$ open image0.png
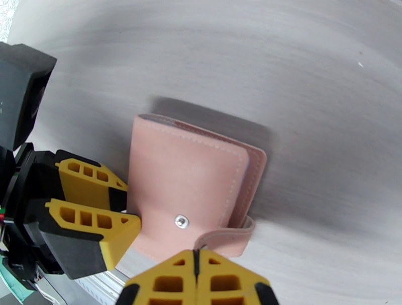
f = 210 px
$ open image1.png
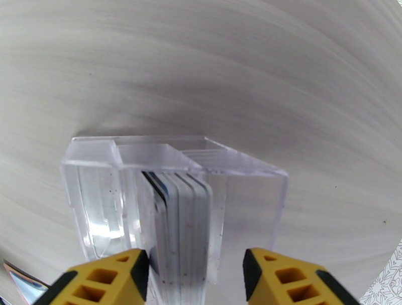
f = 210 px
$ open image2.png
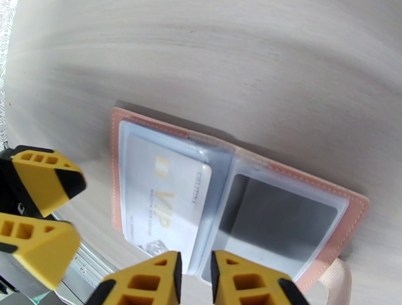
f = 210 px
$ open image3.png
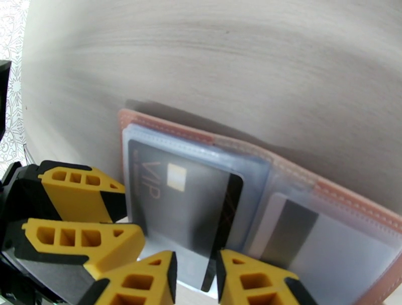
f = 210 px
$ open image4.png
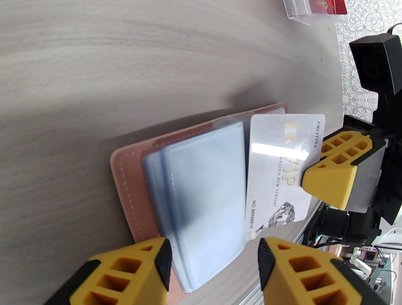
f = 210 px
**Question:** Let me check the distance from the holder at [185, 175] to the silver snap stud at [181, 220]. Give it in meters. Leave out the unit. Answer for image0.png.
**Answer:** 0.028

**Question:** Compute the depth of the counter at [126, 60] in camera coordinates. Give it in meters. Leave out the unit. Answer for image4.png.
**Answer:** 0.078

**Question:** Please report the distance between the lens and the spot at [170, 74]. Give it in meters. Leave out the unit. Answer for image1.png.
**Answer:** 0.119

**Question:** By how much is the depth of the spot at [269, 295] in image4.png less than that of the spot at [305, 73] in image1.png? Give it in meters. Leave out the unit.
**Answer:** 0.057

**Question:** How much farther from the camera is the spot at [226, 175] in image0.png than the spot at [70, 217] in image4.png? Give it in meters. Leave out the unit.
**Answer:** 0.032

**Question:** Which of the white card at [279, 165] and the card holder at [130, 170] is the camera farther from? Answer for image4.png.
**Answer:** white card

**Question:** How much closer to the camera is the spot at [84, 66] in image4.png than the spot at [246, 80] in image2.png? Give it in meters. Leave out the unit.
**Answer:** 0.024

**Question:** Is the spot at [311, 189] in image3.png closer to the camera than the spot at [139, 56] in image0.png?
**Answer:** yes

